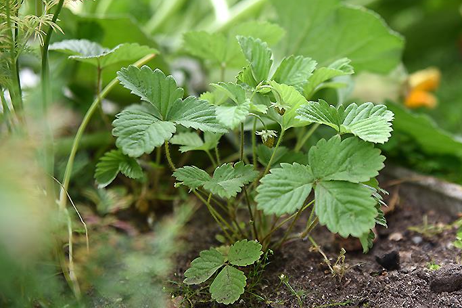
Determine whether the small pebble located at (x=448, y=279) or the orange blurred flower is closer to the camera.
small pebble
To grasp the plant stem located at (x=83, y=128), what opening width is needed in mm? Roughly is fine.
4
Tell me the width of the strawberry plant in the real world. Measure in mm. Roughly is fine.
186
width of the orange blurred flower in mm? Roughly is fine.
49
